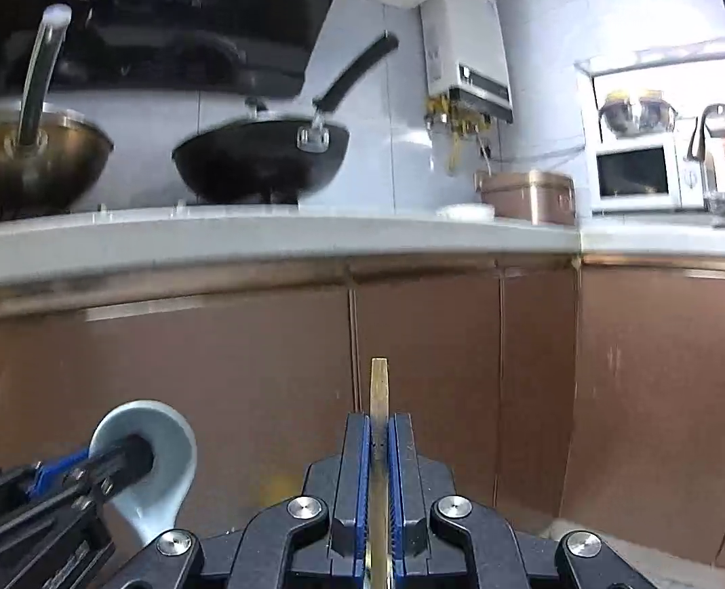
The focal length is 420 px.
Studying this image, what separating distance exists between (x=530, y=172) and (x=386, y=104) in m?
0.50

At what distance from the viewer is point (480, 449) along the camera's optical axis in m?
0.64

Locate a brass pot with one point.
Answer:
(23, 162)

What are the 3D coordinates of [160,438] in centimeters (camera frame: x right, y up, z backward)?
(-9.1, -6.3, -16.4)

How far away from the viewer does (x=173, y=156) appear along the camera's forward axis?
64.6 centimetres

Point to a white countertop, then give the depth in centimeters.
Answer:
(165,243), 33.6 centimeters

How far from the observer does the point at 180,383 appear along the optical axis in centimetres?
35.5

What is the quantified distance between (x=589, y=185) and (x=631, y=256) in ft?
2.22

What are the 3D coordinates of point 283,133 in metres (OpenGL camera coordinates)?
(-0.119, 0.243, -0.589)

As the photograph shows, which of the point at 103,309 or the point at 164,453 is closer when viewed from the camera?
the point at 164,453

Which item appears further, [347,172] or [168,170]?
[347,172]

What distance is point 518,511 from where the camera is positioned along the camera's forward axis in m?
0.75

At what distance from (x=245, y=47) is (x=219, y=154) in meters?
0.43

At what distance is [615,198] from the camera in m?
1.20

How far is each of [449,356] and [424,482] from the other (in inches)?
19.91

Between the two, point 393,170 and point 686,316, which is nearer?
point 686,316

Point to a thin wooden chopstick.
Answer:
(379, 389)

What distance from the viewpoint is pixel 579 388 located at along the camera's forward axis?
2.765 feet

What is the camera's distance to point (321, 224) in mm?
431

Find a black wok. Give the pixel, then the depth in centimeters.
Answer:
[260,155], 60.5 centimeters

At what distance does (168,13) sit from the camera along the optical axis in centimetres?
67.2
